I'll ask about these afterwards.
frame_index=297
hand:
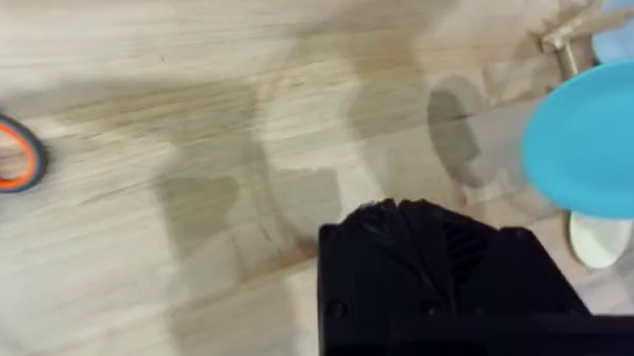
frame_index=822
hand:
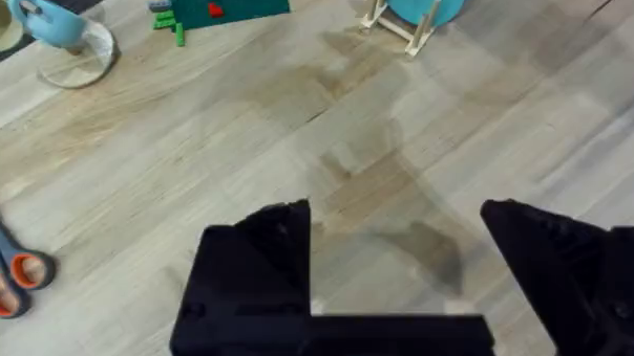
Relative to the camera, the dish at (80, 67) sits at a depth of 48.9 cm.
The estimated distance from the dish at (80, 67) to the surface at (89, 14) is 8.5 cm.
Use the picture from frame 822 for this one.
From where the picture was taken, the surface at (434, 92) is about 48.2 cm away.
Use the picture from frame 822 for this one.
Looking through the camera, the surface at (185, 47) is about 50.3 cm away.
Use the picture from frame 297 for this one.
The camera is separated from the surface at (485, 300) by 13.1 cm.
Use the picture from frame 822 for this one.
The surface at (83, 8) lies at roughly 52.1 cm from the camera.
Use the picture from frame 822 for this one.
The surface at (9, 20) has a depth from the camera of 39.4 cm.
